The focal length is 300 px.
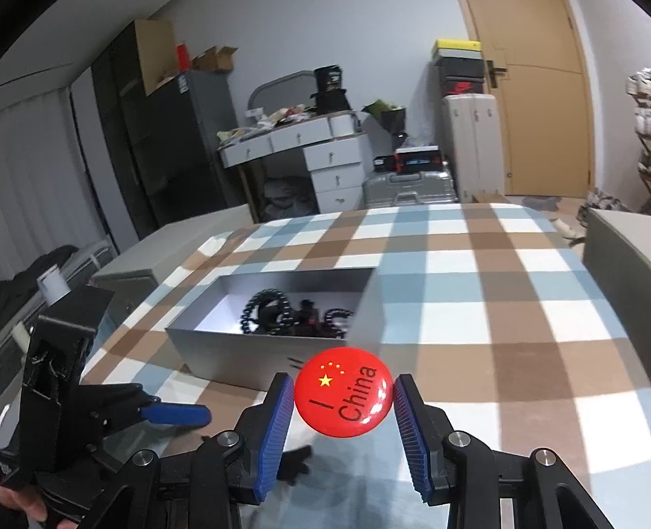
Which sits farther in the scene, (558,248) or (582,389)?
(558,248)

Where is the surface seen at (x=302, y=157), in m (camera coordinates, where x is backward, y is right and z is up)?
(-2.162, -0.183, 0.814)

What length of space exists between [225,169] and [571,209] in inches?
95.76

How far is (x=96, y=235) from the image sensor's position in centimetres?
259.8

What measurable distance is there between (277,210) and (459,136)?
1.299 meters

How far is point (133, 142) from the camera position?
2070 mm

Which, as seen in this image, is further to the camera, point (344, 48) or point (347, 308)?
point (344, 48)

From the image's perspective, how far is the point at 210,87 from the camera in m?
1.864

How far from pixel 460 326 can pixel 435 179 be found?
1289 millimetres

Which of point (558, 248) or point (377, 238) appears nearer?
point (558, 248)

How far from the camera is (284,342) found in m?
0.192

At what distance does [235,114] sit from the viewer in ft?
7.139

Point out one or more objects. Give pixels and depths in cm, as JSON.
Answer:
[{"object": "red badge", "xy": [343, 392], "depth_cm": 11.1}, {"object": "grey box", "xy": [239, 349], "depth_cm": 21.4}, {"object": "counter", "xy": [529, 306], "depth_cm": 24.1}]

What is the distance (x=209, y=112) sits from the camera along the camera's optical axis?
6.147 ft

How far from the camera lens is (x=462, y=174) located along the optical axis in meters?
1.475

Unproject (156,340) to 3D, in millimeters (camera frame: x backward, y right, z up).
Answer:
(-355, -236, -97)

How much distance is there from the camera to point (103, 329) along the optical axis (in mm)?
765

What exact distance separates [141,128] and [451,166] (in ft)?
7.870
